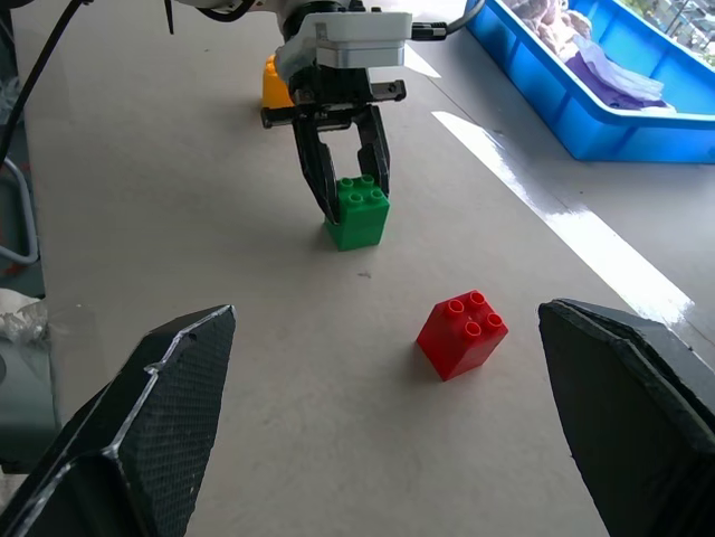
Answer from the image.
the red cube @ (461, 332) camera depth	22.7 cm
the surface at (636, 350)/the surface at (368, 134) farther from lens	the surface at (368, 134)
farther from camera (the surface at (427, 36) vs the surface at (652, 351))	the surface at (427, 36)
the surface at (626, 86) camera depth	47.6 cm
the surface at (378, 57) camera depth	23.7 cm
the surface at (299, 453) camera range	20.0 cm
